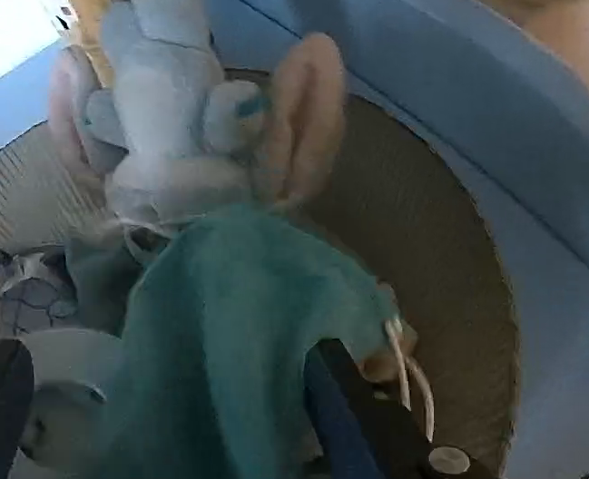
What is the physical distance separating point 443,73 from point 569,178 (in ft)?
0.272

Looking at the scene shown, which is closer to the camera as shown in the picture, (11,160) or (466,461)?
(466,461)

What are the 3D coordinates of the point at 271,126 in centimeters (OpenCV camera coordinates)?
(-0.8, -4.4, 22.0)

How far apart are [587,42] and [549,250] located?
59.3 centimetres

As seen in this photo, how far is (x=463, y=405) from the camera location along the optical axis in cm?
16.1

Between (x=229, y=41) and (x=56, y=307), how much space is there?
0.249m

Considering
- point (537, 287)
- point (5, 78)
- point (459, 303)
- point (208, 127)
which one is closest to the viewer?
point (459, 303)

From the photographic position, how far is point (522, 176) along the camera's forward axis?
10.09 inches

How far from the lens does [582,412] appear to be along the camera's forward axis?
8.25 inches

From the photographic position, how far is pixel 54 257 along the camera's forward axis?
0.802 ft

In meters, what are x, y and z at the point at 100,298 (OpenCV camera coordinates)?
(-0.083, 0.026, 0.230)

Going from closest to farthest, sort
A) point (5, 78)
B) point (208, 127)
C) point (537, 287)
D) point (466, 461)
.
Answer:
point (466, 461)
point (208, 127)
point (537, 287)
point (5, 78)

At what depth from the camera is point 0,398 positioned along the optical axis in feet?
0.287

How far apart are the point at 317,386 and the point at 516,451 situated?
142mm

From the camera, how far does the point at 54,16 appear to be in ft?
1.000

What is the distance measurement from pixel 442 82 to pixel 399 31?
35 mm

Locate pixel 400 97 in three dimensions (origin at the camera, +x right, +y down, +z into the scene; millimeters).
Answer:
(64, -80, 315)

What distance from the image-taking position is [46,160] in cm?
26.8

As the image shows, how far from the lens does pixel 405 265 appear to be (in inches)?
8.01

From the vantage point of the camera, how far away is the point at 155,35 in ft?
0.682

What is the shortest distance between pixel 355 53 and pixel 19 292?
23.4cm

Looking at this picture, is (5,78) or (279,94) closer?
(279,94)

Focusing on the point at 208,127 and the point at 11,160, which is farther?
the point at 11,160
